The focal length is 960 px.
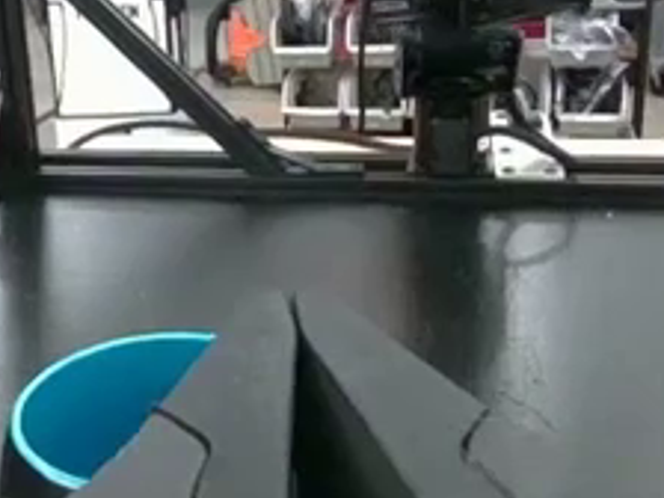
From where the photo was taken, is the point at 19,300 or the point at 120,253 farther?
the point at 120,253

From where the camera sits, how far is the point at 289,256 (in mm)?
656

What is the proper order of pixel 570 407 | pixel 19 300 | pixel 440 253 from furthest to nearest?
pixel 440 253 > pixel 19 300 > pixel 570 407

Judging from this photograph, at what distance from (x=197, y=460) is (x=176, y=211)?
0.686 metres

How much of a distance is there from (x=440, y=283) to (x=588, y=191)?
18.9 cm

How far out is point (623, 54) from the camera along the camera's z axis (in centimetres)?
246.0

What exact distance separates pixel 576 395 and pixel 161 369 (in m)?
0.252

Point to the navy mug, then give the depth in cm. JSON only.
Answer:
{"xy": [99, 413], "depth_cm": 30.7}

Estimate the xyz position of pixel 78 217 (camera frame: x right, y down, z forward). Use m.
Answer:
(-0.200, -0.024, 0.733)

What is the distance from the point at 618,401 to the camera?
0.487 metres

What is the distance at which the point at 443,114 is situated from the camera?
2.468ft

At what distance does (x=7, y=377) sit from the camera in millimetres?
506

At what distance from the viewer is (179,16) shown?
134.25 inches

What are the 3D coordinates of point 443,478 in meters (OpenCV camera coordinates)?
(0.007, 0.015, 0.067)

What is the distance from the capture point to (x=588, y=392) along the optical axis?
1.624ft

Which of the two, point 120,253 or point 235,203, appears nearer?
point 120,253

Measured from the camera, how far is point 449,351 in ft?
1.746

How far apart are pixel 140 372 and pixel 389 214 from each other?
43.2 centimetres
